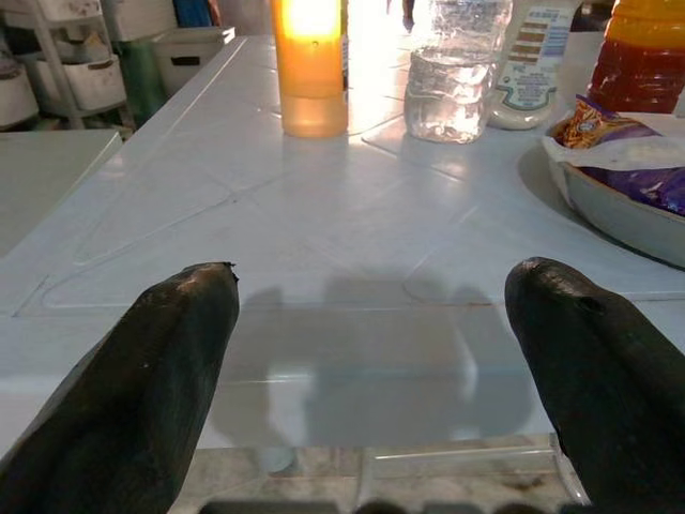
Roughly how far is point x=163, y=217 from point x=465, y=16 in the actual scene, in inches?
8.7 in.
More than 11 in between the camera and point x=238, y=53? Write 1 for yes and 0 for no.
1
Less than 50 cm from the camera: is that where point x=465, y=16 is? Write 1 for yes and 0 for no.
1
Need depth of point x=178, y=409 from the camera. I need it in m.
0.070 m.
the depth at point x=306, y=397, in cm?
14.5 cm.
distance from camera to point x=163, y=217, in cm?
22.8 cm.
